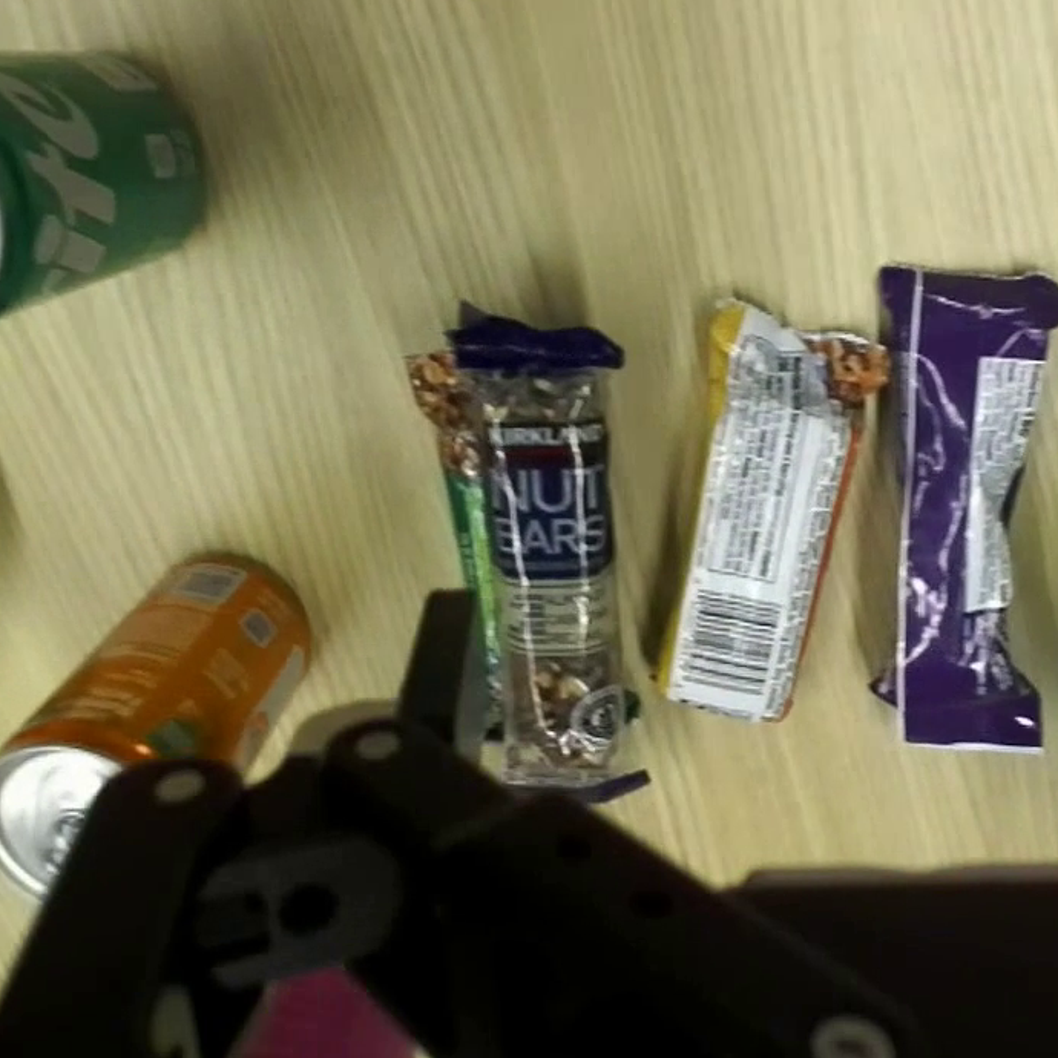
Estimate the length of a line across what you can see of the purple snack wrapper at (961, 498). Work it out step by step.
Physical span ≈ 13.3 cm
Endpoints: (947, 745), (974, 275)
Span in pixels = √((974 - 947)² + (745 - 275)²) = 471 px
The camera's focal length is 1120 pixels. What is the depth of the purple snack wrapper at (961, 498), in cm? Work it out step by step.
Distance = focal length · physical span / span in pixels = 1120 · 13.3 / 471 = 31.6 cm
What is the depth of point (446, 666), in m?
0.13
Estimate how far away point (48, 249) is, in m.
0.24
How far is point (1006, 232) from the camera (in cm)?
30.1
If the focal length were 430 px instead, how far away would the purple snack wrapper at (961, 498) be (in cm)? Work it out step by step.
Distance = focal length · physical span / span in pixels = 430 · 13.3 / 471 = 12.1 cm
